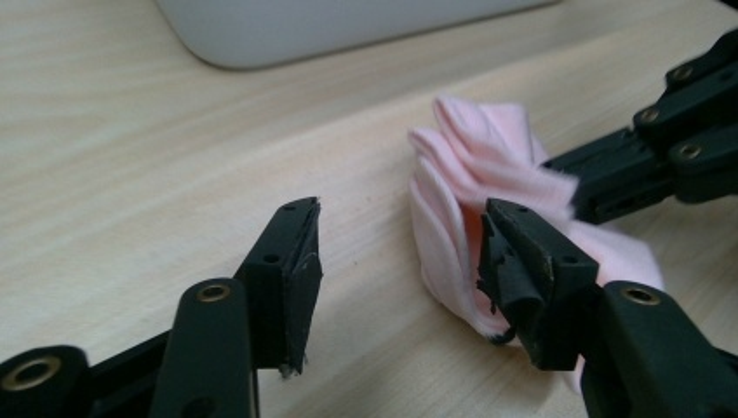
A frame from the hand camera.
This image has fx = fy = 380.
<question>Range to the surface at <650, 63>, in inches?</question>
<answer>~10.3 in</answer>
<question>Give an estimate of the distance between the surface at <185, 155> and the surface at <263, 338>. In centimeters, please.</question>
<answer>~10.0 cm</answer>
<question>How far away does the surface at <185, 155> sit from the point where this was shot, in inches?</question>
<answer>~5.8 in</answer>
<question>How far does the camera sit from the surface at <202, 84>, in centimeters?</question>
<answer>~17.0 cm</answer>
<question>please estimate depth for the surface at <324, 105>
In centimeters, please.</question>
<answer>~17.6 cm</answer>
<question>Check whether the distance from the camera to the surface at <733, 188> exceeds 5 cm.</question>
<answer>yes</answer>
